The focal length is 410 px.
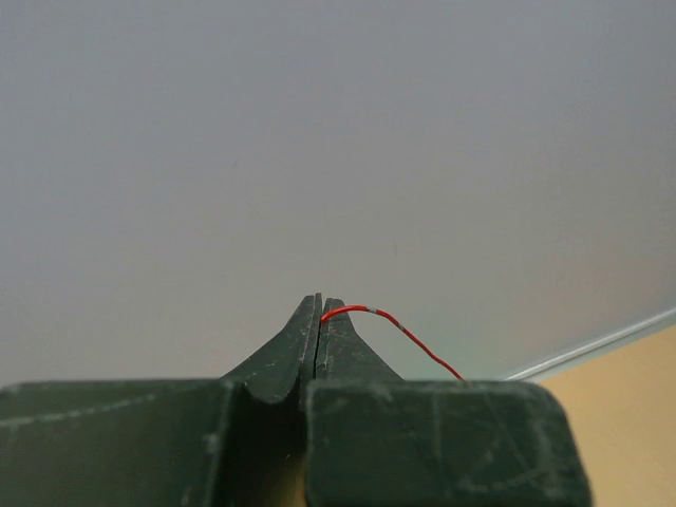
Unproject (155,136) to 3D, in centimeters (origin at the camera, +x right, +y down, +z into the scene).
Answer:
(-18.4, -12.2, 40.8)

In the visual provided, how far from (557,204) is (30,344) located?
692 millimetres

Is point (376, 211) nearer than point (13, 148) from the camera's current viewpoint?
No

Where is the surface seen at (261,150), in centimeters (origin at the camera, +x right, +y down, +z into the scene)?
(-8.5, -11.6, 44.1)

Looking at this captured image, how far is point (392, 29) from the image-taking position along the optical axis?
0.416m

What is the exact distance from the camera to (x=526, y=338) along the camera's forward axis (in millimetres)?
687

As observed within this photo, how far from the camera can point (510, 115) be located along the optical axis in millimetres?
492

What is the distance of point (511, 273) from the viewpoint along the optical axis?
611 millimetres

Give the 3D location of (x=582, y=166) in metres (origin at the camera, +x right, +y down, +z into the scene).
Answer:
(0.325, -0.125, 0.551)

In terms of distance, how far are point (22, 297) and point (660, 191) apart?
2.786 ft

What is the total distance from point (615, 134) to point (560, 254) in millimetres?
177

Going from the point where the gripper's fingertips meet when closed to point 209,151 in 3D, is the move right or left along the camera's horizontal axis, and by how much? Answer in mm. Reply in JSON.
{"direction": "left", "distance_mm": 131}

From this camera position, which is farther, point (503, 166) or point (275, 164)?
point (503, 166)

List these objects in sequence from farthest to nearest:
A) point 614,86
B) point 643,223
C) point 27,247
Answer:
point 643,223 > point 614,86 > point 27,247

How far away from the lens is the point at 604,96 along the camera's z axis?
0.510m

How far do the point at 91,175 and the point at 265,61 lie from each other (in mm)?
207

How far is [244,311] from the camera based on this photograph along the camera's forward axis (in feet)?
1.739

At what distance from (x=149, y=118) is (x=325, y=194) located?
0.650 feet

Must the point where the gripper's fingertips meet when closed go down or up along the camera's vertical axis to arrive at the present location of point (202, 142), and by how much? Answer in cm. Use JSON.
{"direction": "up", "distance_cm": 13.7}

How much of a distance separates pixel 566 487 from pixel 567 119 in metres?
0.585

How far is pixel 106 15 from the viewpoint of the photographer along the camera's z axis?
13.92 inches

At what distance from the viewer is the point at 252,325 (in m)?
0.544

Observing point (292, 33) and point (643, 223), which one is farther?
point (643, 223)

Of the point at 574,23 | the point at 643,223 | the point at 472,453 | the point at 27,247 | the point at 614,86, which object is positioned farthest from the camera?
the point at 643,223

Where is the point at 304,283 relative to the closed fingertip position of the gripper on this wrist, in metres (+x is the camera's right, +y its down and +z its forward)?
(-0.041, 0.015, 0.384)

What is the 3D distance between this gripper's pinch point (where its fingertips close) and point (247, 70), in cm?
33.4

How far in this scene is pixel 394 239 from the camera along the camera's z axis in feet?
1.754
